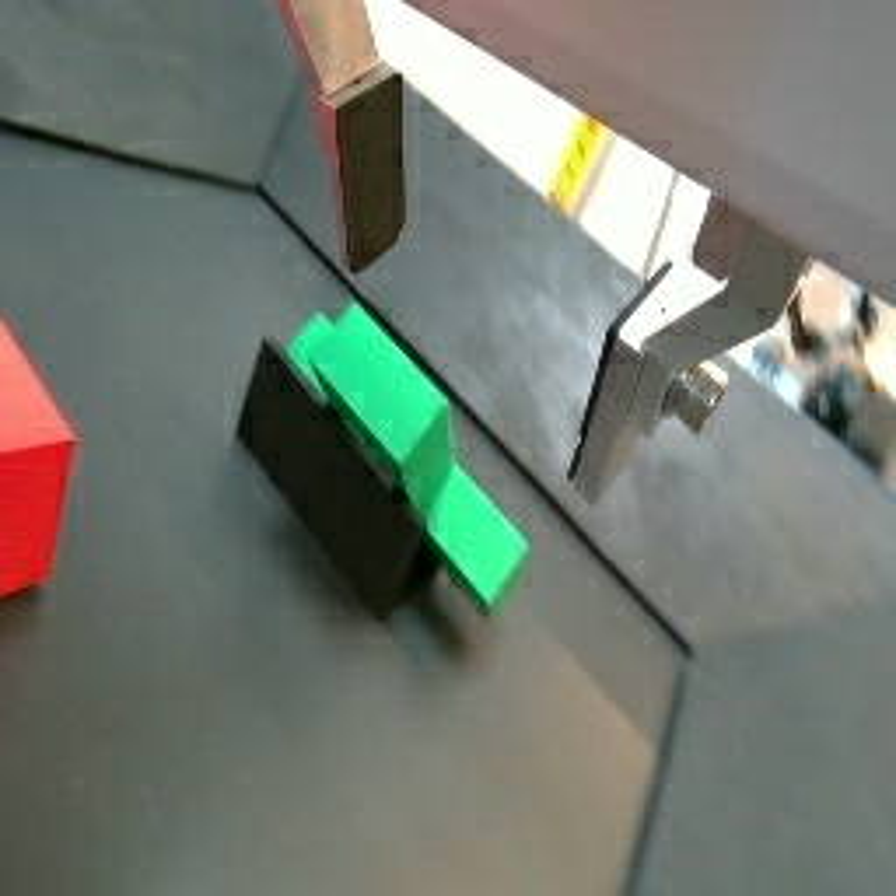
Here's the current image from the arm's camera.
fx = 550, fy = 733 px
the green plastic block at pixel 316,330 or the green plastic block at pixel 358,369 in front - the green plastic block at pixel 358,369
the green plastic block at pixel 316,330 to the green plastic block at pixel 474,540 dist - 13.3 cm
